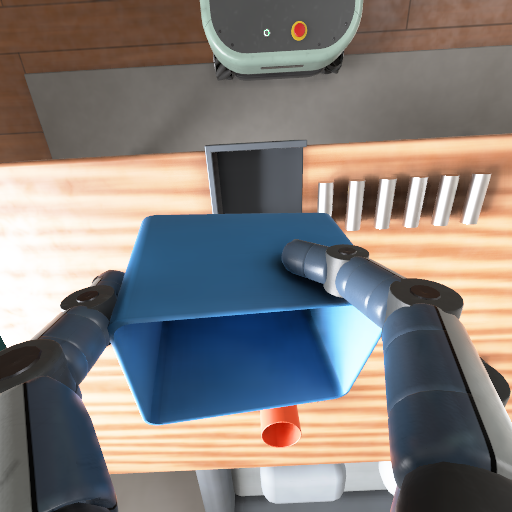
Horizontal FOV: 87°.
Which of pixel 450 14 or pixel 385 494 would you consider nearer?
pixel 450 14

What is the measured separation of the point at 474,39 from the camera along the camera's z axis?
104.2 centimetres

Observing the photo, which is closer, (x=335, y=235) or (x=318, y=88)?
(x=335, y=235)

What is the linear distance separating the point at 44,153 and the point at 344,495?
2291 millimetres

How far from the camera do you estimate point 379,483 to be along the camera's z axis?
1.414 metres

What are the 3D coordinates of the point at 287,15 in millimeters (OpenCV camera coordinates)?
(93, -711, 788)

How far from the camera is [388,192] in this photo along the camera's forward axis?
44.3cm

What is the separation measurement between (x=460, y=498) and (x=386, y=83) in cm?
137.4

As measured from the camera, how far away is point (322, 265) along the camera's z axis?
0.104 meters

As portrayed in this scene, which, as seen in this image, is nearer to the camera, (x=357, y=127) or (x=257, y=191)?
(x=257, y=191)

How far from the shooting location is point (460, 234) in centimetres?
51.4

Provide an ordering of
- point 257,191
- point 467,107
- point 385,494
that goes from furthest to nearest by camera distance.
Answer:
point 385,494 → point 467,107 → point 257,191

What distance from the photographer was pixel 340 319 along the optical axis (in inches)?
6.51

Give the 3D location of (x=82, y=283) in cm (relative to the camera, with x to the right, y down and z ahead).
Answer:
(-35.5, 5.6, 54.5)

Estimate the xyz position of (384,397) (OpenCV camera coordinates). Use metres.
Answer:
(0.334, 0.368, 0.692)

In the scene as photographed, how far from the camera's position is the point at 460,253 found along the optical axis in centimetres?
53.0

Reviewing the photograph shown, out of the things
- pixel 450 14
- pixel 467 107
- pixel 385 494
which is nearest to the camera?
pixel 450 14

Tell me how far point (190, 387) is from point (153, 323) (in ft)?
0.148

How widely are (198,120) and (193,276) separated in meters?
1.186

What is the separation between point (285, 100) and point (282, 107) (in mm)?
28

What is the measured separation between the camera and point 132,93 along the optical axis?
1.083m

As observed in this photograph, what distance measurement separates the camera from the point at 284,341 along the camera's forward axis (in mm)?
194

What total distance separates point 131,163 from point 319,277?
452 millimetres
